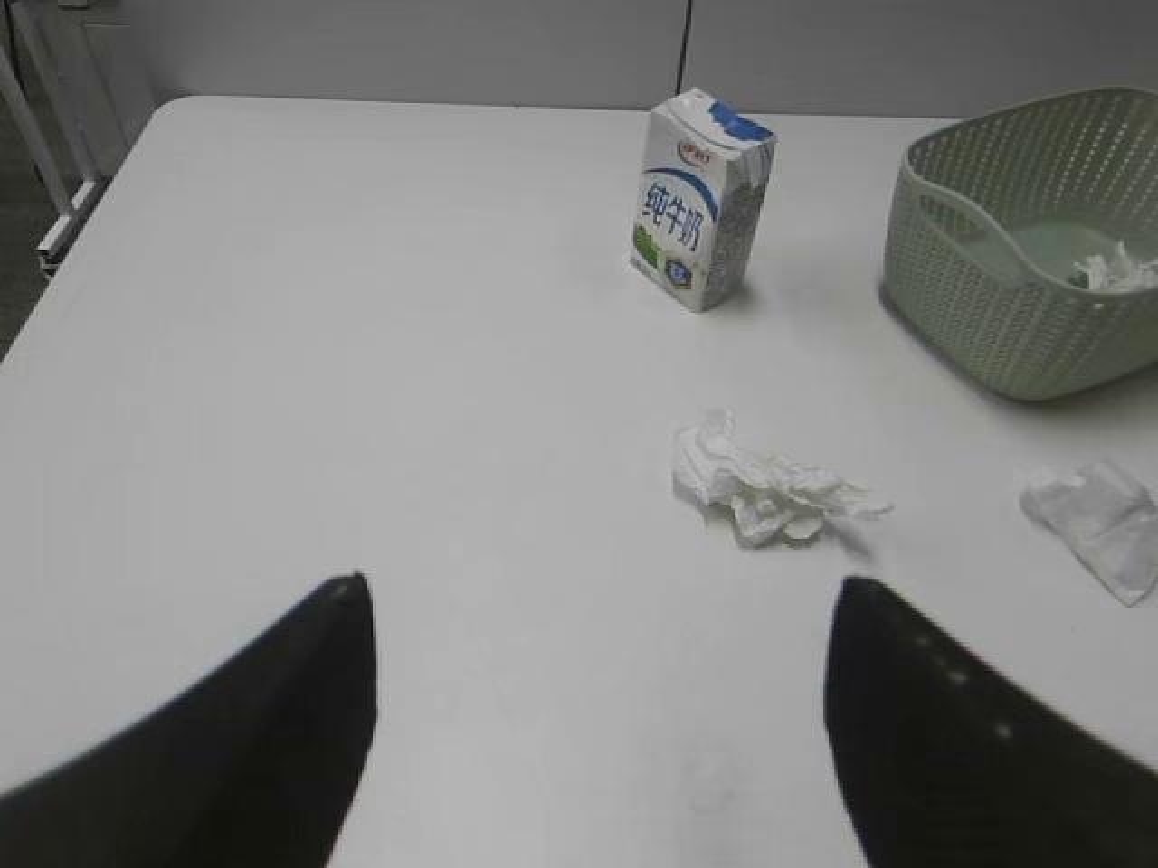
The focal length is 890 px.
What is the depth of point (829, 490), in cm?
39.5
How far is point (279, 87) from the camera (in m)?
0.653
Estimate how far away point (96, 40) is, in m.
1.433
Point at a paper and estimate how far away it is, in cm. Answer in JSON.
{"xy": [778, 498], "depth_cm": 39.1}
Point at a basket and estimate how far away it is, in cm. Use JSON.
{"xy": [1023, 190], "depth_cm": 57.5}
